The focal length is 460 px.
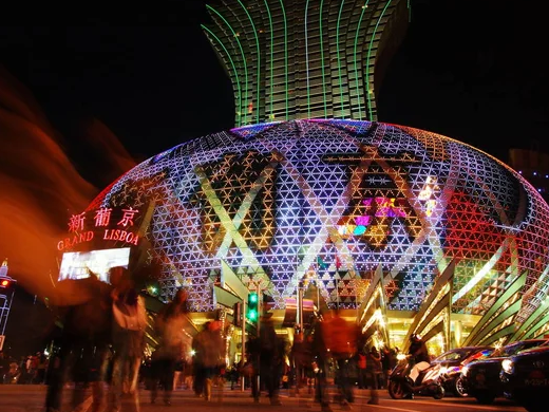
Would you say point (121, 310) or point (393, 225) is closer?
point (121, 310)

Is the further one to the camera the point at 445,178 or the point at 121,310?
the point at 445,178

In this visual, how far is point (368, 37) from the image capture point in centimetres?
6688

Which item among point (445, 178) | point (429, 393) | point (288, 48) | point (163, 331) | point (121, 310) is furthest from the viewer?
point (288, 48)

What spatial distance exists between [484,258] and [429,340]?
33.8ft

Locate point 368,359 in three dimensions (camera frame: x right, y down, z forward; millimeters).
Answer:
(3208, 5222, 15581)

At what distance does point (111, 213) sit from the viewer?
44.0m

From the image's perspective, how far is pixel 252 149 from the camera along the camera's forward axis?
47716 millimetres

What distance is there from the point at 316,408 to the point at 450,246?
36.5 metres

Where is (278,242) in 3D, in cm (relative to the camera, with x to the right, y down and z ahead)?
(33, 337, 4222)

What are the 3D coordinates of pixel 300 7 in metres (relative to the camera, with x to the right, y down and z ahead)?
(3.95, -30.38, 69.83)

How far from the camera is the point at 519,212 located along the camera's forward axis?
4834 centimetres

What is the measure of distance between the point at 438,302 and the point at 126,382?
32.6 m

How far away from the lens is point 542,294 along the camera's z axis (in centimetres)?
4871

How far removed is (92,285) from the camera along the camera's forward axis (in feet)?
22.3

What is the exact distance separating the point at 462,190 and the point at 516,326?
13.7 meters

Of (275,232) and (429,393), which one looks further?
(275,232)

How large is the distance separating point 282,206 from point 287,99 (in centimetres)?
2780

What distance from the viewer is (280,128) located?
172ft

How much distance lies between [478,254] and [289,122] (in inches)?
1027

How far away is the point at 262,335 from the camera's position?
39.5 ft

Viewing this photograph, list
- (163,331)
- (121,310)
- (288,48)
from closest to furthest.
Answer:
(121,310) → (163,331) → (288,48)

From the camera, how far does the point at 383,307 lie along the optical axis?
3632cm
